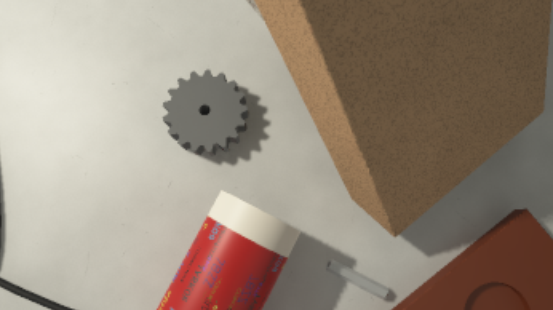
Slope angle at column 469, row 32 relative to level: 50 degrees
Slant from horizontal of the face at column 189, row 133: 1 degree
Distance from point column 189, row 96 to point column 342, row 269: 14 cm
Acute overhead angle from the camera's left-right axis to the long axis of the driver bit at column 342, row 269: 27 degrees
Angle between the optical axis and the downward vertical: 10 degrees
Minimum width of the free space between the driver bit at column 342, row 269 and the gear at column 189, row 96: 9 cm
